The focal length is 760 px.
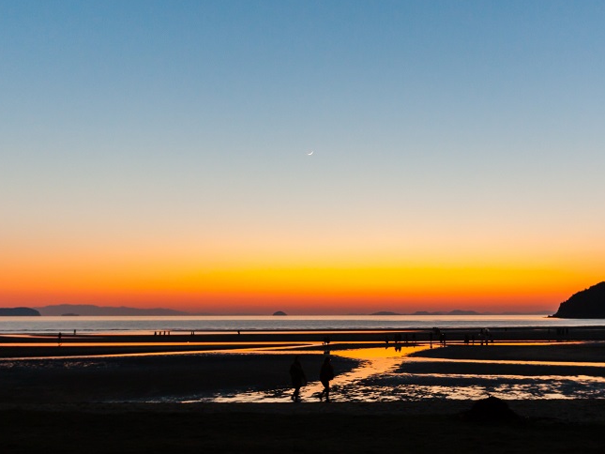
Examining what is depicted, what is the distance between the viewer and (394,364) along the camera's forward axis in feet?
168

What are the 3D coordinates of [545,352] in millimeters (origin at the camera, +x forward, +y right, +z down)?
(63534, 20668, 10654)

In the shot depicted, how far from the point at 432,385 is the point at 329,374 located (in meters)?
7.08

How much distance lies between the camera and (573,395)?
3096 cm

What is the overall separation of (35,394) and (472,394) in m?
19.7

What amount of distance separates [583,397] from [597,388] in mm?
4056

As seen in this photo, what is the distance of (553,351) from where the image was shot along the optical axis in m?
64.9

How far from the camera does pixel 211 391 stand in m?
35.1

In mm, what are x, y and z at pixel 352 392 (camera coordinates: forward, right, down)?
(33247, 2196, 7235)

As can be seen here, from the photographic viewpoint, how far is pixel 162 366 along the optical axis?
52.7m

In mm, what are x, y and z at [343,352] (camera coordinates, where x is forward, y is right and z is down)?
(67575, 3713, 11111)

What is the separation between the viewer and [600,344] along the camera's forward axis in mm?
76428

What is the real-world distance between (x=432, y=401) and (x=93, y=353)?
165 feet

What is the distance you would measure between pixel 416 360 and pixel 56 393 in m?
26.7

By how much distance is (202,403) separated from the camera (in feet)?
93.0

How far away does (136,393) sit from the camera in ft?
116

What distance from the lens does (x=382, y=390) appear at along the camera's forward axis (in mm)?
33800

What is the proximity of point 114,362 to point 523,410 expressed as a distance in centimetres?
3989
